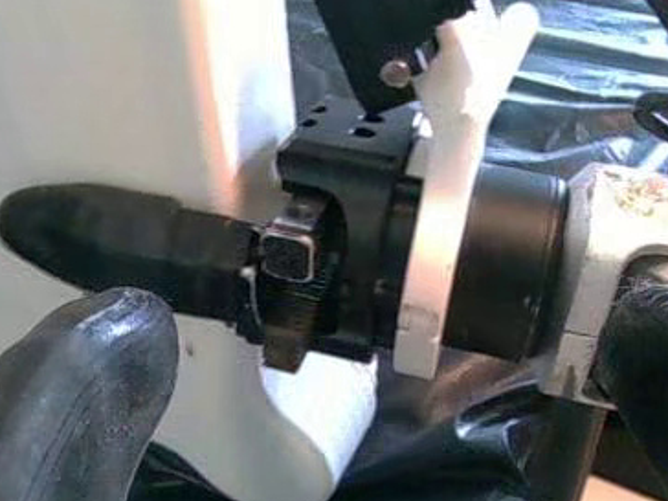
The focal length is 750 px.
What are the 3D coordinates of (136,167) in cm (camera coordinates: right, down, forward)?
(-5.1, -2.1, 19.3)

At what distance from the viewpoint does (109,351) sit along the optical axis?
8.1 centimetres

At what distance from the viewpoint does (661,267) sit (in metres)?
0.163

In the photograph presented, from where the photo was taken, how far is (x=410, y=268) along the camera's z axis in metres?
0.176

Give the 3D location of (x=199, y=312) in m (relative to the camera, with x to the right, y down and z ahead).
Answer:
(-0.035, 0.016, 0.193)

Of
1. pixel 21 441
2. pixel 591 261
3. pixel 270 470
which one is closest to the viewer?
pixel 21 441

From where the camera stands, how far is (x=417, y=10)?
166mm

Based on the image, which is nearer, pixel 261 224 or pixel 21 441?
pixel 21 441

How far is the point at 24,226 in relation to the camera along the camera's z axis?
0.201 metres

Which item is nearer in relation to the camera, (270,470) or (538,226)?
(538,226)

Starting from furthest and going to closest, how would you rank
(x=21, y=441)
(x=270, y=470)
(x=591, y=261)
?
(x=270, y=470)
(x=591, y=261)
(x=21, y=441)

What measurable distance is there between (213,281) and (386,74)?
0.066m

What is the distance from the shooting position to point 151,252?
189 mm

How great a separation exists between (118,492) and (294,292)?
0.102 metres

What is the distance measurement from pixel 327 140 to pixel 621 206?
71mm

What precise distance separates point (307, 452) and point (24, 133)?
132mm

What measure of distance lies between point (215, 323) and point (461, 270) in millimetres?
71

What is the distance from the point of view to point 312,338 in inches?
7.64

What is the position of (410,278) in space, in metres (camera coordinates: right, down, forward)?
(0.018, 0.007, 0.176)

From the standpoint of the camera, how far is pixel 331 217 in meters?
0.183

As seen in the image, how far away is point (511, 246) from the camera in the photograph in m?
0.175

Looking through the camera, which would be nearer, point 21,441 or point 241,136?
point 21,441
